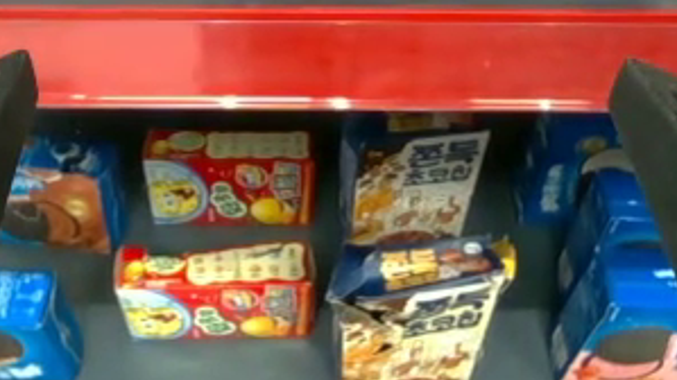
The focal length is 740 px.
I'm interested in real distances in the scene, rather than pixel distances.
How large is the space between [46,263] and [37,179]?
3.74 inches

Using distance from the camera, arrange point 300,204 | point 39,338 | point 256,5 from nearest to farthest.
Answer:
point 256,5 < point 39,338 < point 300,204

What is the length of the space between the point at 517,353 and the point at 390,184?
0.595 feet

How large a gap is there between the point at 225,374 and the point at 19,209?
23.2 centimetres

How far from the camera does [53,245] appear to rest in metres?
0.671

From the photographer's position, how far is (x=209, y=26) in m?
0.283

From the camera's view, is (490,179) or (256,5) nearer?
(256,5)

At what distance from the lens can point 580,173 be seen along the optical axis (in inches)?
26.02

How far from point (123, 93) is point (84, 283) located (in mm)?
408

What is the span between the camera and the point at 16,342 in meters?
0.556

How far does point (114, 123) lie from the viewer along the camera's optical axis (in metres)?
0.657

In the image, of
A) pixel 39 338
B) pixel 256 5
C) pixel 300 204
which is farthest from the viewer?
pixel 300 204

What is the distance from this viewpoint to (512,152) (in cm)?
77.1

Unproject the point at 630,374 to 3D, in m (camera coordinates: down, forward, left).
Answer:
(0.140, 0.606, -0.223)

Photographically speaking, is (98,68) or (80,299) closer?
(98,68)

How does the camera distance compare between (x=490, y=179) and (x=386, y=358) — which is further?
(x=490, y=179)

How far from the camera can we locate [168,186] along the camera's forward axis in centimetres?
65.8

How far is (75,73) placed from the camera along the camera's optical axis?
11.43 inches

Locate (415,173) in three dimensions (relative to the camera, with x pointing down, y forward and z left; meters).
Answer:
(-0.016, 0.613, -0.062)

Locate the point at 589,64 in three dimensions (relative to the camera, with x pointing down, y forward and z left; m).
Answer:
(-0.051, 0.301, -0.100)

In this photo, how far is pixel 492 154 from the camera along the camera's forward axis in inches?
30.48

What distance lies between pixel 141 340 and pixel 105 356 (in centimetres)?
3.3

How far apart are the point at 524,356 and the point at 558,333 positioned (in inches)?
1.42
